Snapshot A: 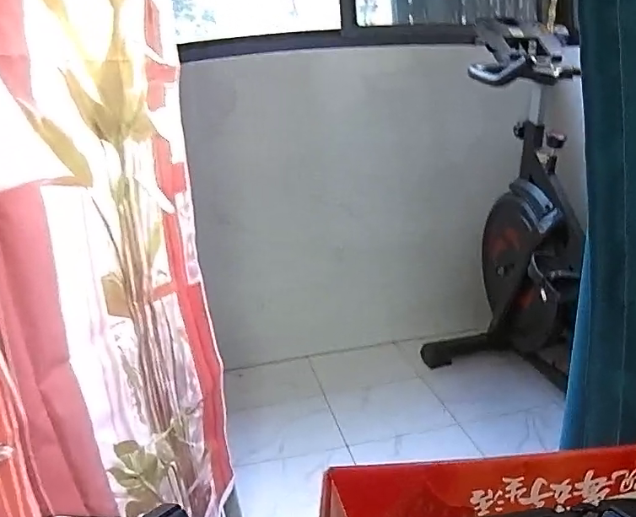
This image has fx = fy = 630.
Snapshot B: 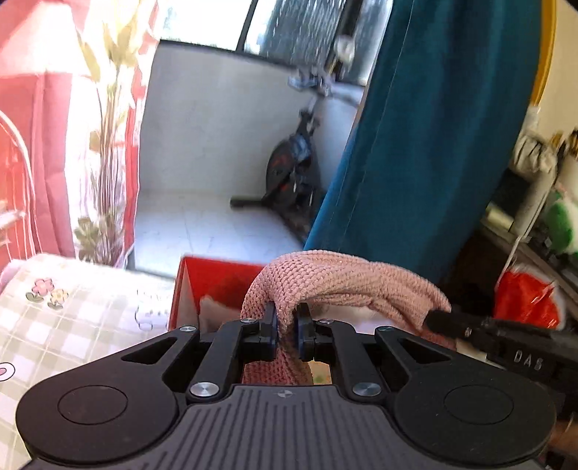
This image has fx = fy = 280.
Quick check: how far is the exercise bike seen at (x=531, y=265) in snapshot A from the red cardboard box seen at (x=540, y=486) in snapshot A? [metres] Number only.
0.99

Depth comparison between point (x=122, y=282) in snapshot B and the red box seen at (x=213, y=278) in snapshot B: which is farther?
point (x=122, y=282) in snapshot B

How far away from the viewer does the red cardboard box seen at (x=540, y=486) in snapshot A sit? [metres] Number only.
0.36

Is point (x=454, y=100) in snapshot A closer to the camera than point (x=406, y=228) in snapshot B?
no

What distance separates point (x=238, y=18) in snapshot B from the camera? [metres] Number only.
1.41

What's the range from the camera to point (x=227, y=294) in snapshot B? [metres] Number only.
0.30

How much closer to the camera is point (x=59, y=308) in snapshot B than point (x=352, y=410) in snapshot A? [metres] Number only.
1.44

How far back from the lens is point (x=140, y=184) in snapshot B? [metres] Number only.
1.69

